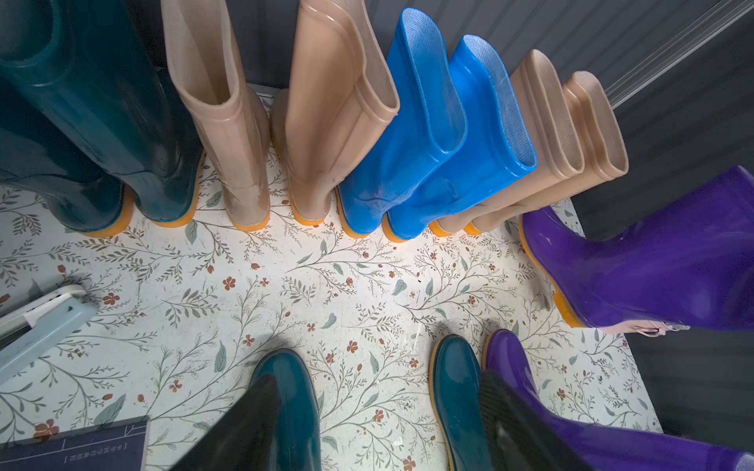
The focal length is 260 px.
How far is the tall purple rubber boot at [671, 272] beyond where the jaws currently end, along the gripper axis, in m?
Roughly 0.213 meters.
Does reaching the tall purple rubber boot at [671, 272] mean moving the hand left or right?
Right.
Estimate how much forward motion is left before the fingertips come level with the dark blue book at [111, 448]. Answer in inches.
Roughly 3.5 inches.
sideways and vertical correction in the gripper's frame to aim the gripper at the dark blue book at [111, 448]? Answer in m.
Left: 0.276 meters, then down: 0.221 meters.
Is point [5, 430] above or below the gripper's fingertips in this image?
Below.
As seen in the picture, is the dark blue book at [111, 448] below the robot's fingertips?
Yes.
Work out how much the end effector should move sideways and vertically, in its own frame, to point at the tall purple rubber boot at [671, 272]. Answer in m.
Right: 0.371 meters, then down: 0.101 meters.
